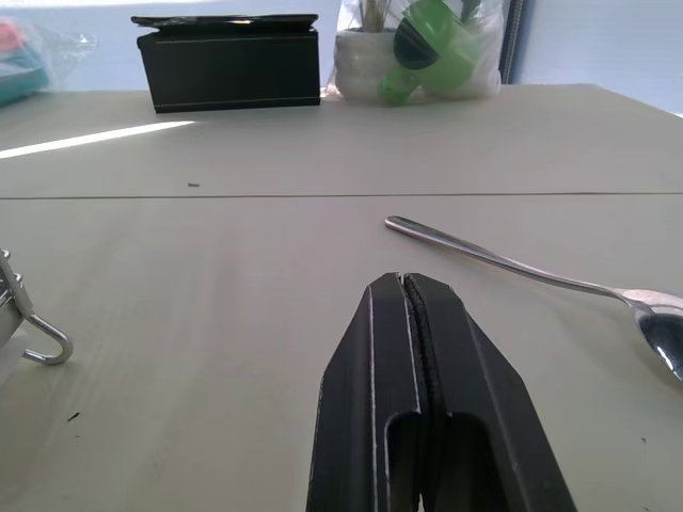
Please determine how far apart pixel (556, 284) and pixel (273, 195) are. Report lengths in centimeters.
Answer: Around 16.6 centimeters.
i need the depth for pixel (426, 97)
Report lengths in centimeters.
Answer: Around 49.5 centimeters.
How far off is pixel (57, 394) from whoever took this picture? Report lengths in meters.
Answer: Around 0.137 meters.
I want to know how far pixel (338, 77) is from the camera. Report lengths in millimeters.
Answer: Around 476 millimeters.
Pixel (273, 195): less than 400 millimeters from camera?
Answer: Yep.
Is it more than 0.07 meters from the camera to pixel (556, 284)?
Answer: Yep.
